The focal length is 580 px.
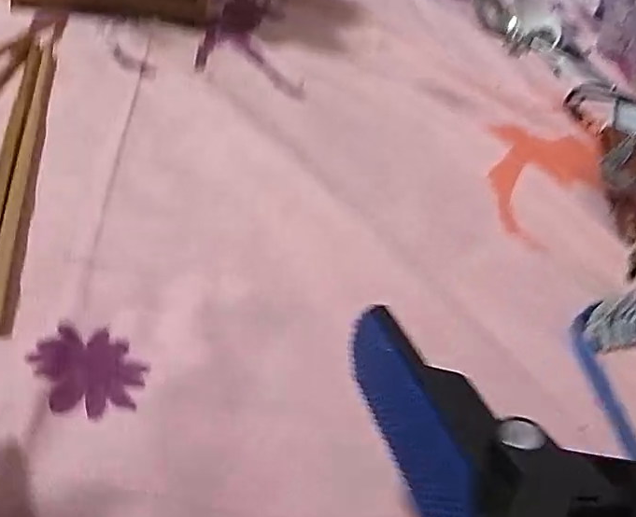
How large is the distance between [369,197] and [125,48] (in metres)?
0.18

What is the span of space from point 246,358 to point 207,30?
0.27m

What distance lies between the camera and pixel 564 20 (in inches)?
26.98

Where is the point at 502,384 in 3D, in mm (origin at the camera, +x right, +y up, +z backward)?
(63, -43, -183)

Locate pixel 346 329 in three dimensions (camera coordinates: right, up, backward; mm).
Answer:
(10, -23, -185)

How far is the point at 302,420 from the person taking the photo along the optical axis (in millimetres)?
155

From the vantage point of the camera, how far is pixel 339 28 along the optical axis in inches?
16.35

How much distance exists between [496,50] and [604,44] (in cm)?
28.5

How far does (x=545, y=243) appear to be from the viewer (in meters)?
0.25

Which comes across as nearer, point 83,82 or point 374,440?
point 374,440

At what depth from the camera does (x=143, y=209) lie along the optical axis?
20.4 centimetres

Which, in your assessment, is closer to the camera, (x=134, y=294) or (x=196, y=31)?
(x=134, y=294)

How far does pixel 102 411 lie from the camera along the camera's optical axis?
0.452 ft

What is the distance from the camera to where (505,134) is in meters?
0.33

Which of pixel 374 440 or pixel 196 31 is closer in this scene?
pixel 374 440

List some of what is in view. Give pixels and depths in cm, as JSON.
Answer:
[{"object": "pink tablecloth", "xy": [247, 162], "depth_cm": 24.5}]

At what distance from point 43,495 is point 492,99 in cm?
35.4

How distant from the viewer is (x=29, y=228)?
18.0 centimetres
